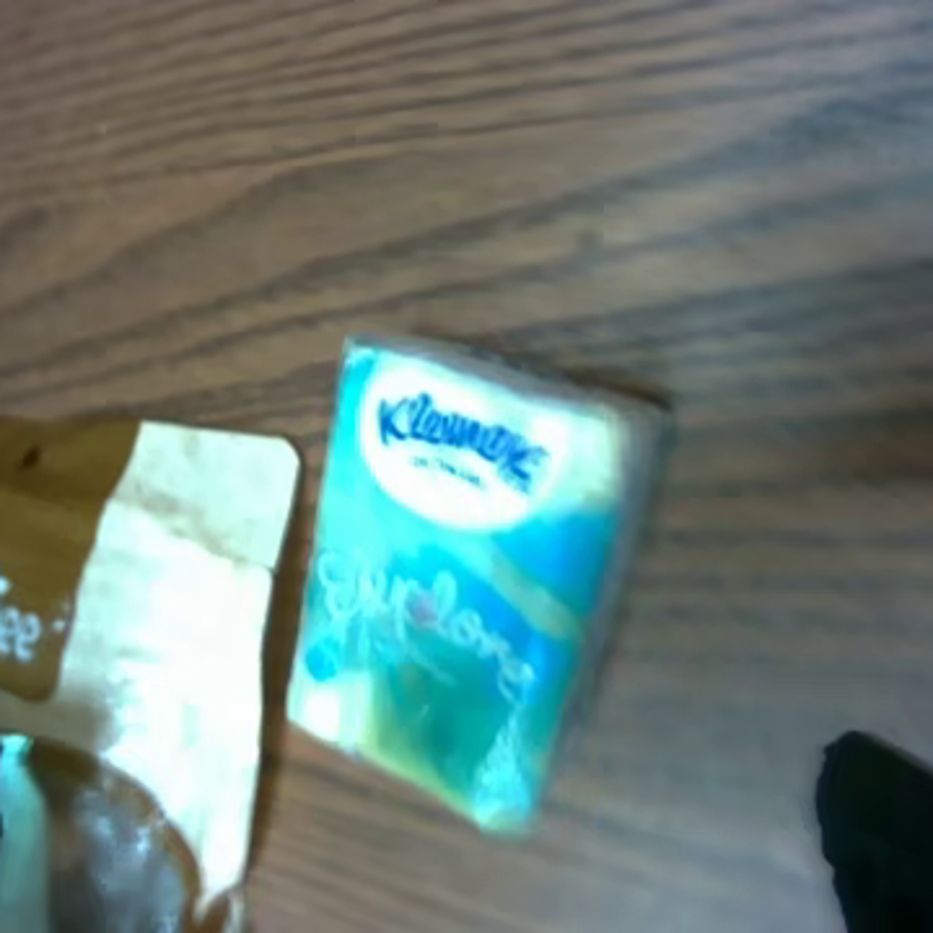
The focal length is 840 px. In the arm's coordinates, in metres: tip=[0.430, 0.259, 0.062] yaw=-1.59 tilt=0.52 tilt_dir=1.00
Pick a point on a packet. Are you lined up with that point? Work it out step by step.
Packet: pixel (71, 542)
Spot straight below the gripper: (545, 646)
Gap right in the picture ≈ -0.114 m
Gap up in the picture ≈ 0.000 m
Picture right, in the arm's axes = (cos(yaw), sin(yaw)) = (cos(-1.59), sin(-1.59)) = (-0.019, -1.000)
Picture up, in the arm's axes = (-sin(yaw), cos(yaw)) = (1.000, -0.019)
Move = gap right * picture right + gap up * picture up = -0.114 * (-0.019, -1.000) + 0.000 * (1.000, -0.019) = (0.002, 0.114) m
New position = tip + move = (0.430, 0.259) + (0.002, 0.114) = (0.432, 0.373) m
Length of the move = sqrt(0.002^2 + 0.114^2) = 0.114 m
Lined up (within 0.02 m)? 0.114 >= 0.02, so no
